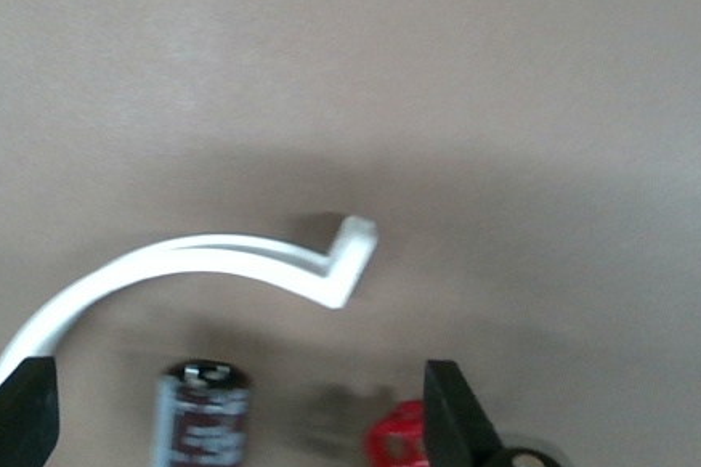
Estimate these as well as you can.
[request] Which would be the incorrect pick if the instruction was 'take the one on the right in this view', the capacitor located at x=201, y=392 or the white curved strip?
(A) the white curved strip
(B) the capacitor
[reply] (B) the capacitor
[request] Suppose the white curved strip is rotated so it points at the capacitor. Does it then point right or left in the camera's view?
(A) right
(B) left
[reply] (B) left
